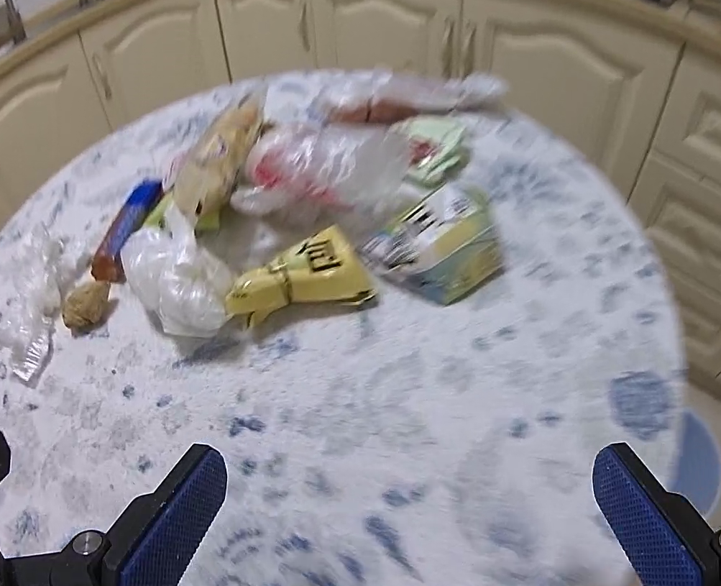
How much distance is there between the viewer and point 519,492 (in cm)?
16.7

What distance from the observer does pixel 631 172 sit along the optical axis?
26.13 inches

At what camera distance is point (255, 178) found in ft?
0.806

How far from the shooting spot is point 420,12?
72.4 centimetres

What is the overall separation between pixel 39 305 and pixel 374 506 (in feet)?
0.874

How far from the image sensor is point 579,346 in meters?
0.209

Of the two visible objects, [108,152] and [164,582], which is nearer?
[164,582]

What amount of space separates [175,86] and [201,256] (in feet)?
3.802

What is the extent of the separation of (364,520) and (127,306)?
189 millimetres

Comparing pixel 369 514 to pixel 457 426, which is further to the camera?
pixel 457 426

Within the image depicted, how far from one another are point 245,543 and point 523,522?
11.8 cm

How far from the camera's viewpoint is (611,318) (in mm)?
219

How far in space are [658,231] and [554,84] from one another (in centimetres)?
33.7

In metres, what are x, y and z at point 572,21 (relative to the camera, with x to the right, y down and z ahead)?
(0.326, -0.448, 0.558)

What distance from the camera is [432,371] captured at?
8.22 inches

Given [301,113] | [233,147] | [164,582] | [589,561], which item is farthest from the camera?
[301,113]

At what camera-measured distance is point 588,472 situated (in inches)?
6.58

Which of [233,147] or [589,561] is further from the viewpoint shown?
[233,147]

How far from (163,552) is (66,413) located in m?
0.183

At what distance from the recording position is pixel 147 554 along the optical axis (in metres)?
0.066

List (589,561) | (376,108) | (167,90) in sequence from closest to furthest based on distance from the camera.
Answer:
(589,561), (376,108), (167,90)

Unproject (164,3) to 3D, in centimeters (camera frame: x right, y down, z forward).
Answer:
(-54.8, -77.9, 92.5)

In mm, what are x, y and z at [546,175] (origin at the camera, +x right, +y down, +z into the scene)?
(137, -90, 304)
